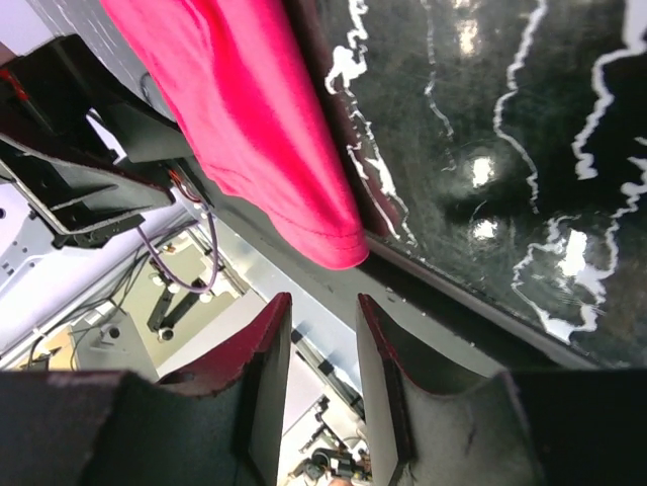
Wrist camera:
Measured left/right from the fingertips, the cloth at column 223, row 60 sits 3 cm left.
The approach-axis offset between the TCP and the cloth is 6 cm.
